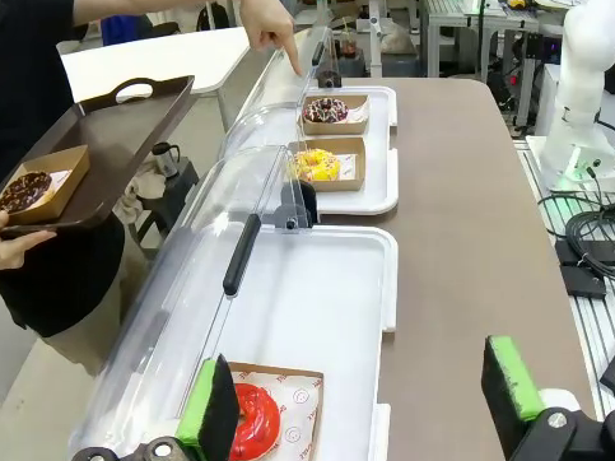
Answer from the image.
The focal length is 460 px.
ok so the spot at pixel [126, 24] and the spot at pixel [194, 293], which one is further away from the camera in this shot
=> spot at pixel [126, 24]
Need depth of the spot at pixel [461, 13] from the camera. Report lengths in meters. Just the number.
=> 1.98
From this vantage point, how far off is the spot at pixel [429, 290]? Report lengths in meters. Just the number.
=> 0.60
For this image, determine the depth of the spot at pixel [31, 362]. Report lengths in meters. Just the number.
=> 1.62
